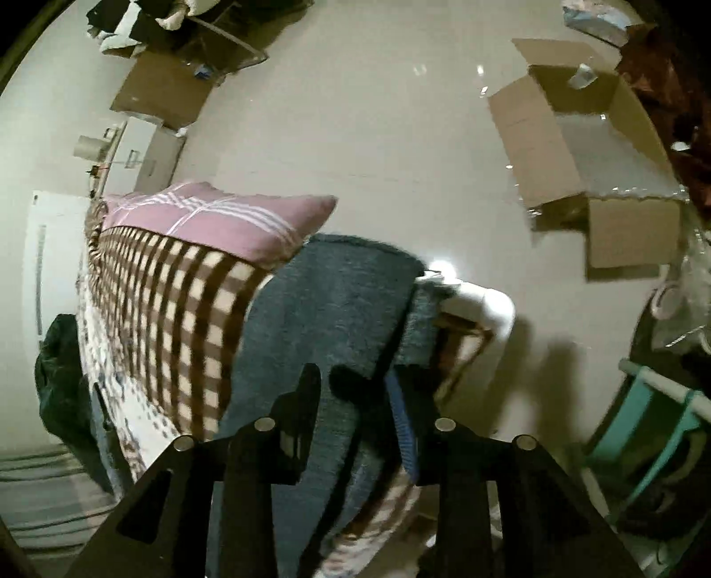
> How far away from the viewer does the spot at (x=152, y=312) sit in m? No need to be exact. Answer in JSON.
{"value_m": 0.29}
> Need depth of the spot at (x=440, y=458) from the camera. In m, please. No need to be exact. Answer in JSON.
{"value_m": 0.07}
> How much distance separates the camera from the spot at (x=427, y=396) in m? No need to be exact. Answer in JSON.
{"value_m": 0.09}
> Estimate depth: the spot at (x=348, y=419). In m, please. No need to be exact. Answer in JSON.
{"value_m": 0.12}
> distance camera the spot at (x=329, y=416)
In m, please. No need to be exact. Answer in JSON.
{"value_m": 0.13}
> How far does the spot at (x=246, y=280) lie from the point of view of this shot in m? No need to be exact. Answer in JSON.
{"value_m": 0.24}
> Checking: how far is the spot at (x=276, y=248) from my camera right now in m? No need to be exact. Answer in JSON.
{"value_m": 0.28}
